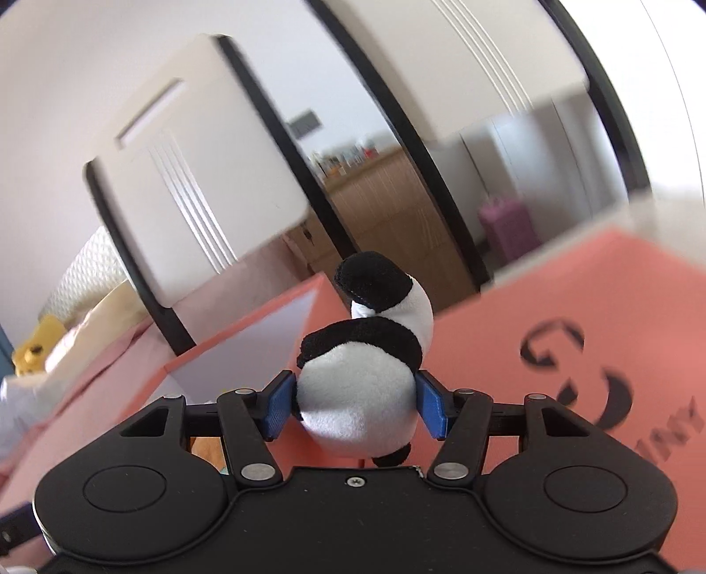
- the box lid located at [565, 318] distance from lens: 20.5 cm
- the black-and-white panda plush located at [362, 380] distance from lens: 11.8 cm
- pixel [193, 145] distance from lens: 36.5 cm
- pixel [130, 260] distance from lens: 41.8 cm
